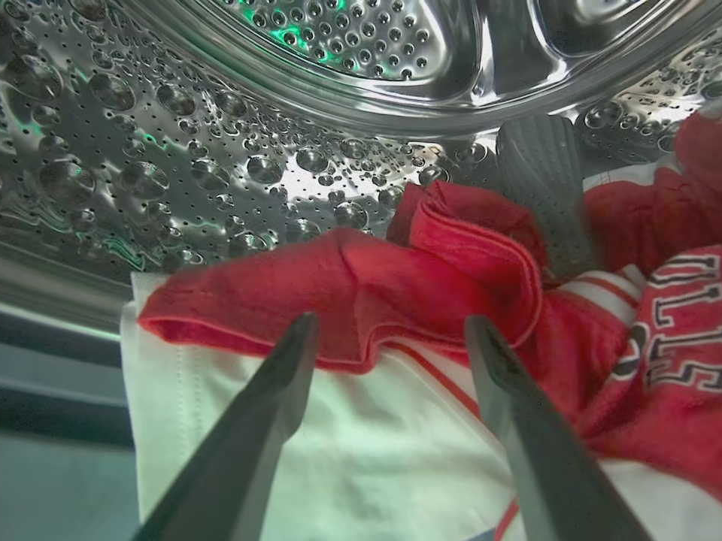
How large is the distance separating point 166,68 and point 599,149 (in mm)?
328

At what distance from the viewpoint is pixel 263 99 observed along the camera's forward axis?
329 mm

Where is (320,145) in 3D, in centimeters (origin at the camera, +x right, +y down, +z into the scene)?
(-3.4, -10.8, 32.8)

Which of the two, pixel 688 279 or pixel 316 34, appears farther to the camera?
pixel 316 34

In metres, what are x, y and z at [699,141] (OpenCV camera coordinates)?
(0.176, -0.068, 0.173)

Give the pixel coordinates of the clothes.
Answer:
(407, 286)

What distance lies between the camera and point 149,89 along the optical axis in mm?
277

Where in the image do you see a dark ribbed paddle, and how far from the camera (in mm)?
[543, 188], 238 mm

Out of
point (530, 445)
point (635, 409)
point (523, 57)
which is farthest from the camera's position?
point (523, 57)

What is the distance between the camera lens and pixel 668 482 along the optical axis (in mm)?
79

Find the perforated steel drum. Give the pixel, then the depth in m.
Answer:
[143,150], 0.260 m

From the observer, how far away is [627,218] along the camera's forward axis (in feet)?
0.670

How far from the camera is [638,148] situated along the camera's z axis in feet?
0.786

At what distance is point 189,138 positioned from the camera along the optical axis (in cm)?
28.2

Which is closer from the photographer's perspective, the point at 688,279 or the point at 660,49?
the point at 688,279

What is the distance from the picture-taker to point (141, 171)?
25.3 cm

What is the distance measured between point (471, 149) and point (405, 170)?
61mm

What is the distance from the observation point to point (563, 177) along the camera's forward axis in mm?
244

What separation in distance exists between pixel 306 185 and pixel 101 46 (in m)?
0.161

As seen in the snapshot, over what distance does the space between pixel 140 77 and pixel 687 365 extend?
34.8 cm
